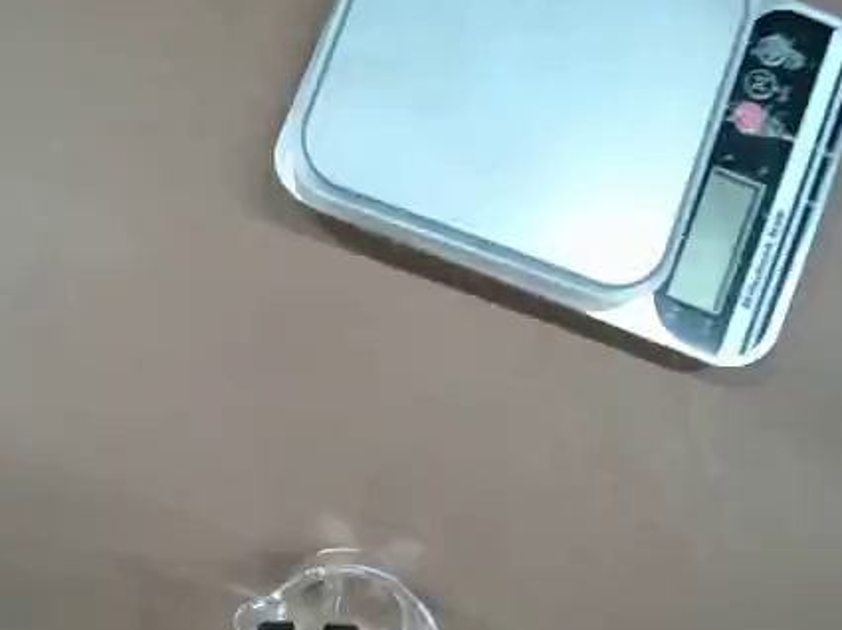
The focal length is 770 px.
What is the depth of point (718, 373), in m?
0.306
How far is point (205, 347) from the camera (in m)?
0.303
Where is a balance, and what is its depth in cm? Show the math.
Pixel: (549, 121)
Endpoints: (335, 5), (826, 197)
Size in the image = √((826 − 335)² + (197 − 5)²) = 527 px
Actual size ≈ 19.9 cm
Distance from the camera = focal length × actual size / size in the image = 770 × 19.9 / 527 = 29.1 cm
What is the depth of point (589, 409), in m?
0.304
